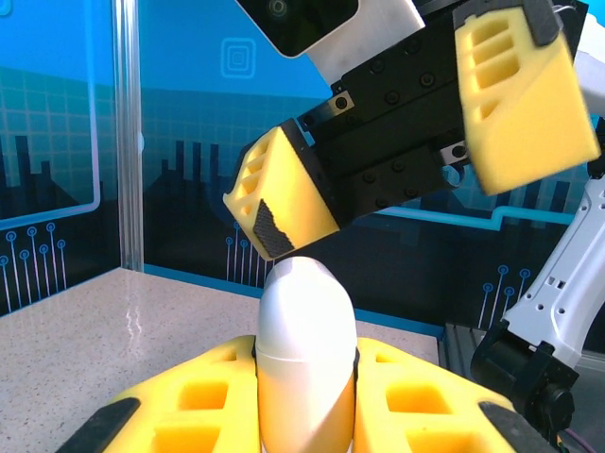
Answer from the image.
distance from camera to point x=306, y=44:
6.3 inches.
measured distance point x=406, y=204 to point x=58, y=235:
26.7 inches.
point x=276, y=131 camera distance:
6.4 inches.
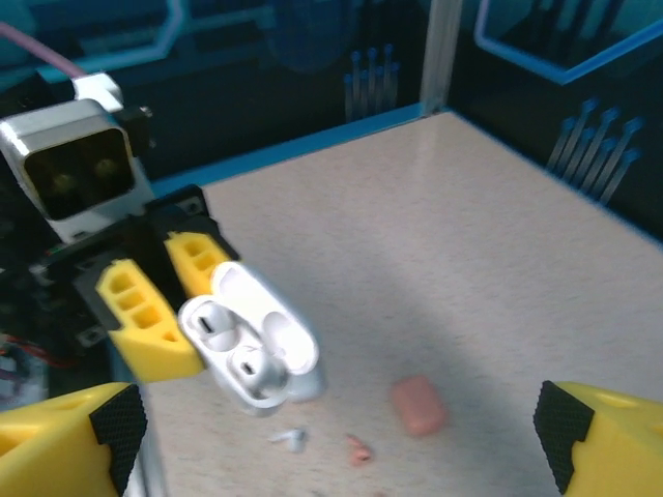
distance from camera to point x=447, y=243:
23.6 inches.
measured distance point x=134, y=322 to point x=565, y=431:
6.3 inches.
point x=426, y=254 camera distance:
23.1 inches.
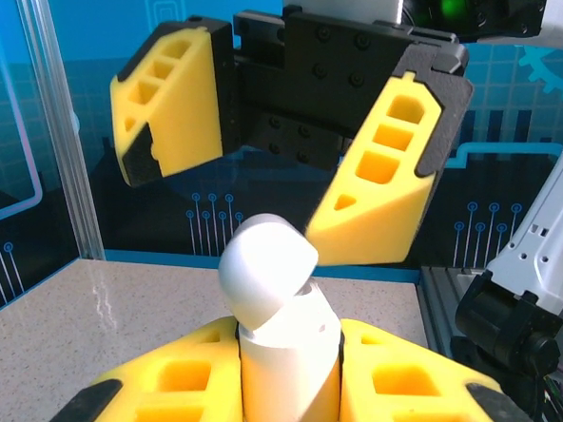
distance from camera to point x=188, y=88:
5.5 inches.
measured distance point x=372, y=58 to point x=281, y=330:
4.3 inches.
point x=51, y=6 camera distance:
27.3 inches.
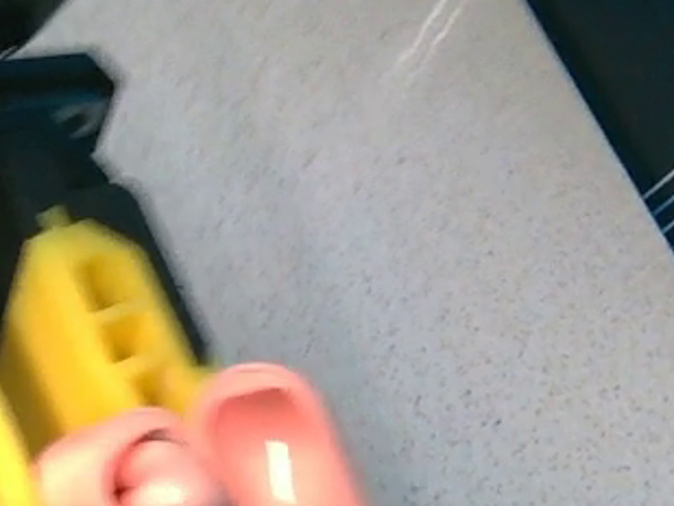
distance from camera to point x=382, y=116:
26.2 inches.
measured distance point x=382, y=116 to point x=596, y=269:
8.2 inches.
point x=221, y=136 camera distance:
22.7 inches.
